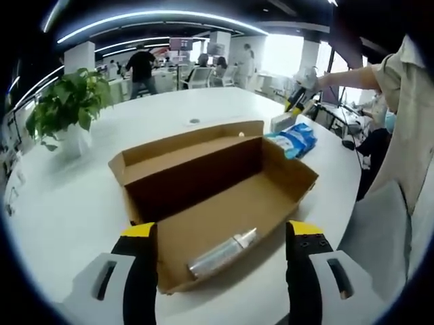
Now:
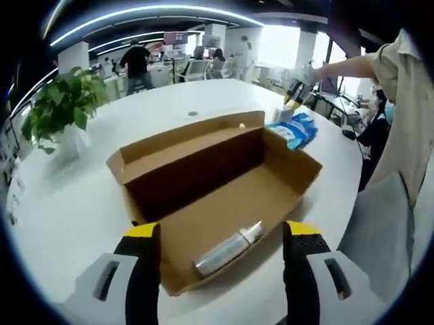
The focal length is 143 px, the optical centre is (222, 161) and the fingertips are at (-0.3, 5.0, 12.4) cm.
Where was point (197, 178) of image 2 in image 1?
[196, 183]
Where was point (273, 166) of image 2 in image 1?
[271, 174]
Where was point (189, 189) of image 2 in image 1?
[188, 194]
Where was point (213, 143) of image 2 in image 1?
[213, 151]
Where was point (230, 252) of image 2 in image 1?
[224, 256]
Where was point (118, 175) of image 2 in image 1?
[119, 177]
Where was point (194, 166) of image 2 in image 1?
[193, 172]
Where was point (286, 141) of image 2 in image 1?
[284, 150]
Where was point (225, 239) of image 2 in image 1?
[220, 243]
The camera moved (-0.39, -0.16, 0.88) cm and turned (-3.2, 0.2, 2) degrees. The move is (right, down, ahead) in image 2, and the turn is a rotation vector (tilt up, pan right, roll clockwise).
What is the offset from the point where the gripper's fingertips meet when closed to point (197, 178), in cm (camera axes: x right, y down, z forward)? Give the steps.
Match in image 1: (196, 183)
Lens distortion: small
With the camera's turn undone = (196, 183) rotated by (3.2, -0.2, -2) degrees = (196, 176)
Disparity in y = 176 - 178 = -2 px, too small to triangulate
Depth: about 25.0 cm
Right of the camera = (x - centre x) * depth / focal length = (197 - 222) * 25.0 / 143 = -4.4 cm
Down from the camera = (y - centre y) * depth / focal length = (178 - 161) * 25.0 / 143 = 3.0 cm
Offset = (right, down, depth) - fingertips = (-4.4, 3.0, 25.0) - (-0.3, 5.0, 12.4) = (-4.1, -2.0, 12.6) cm
Between the fingers? no
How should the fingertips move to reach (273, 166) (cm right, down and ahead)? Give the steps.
Match in image 1: (271, 174)
Lens distortion: small
With the camera's turn undone = (271, 174) rotated by (3.2, -0.2, -2) degrees = (271, 164)
Disparity in x = 271 - 273 = -2 px, too small to triangulate
Depth: about 31.6 cm
Right of the camera: about 11.8 cm
Down from the camera: about 1.1 cm
Offset = (right, down, depth) - fingertips = (11.8, 1.1, 31.6) - (-0.3, 5.0, 12.4) = (12.1, -3.9, 19.2) cm
Between the fingers? no
